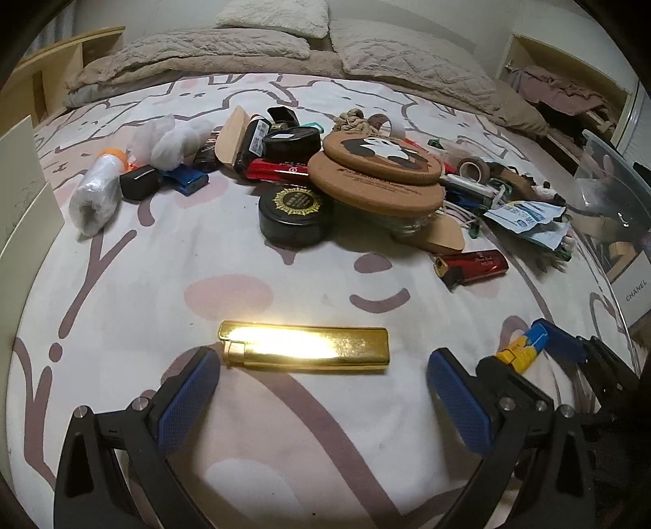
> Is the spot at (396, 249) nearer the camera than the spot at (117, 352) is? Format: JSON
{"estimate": false}
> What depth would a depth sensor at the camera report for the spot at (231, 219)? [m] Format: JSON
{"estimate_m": 0.158}
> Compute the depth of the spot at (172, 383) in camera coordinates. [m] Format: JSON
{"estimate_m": 0.074}
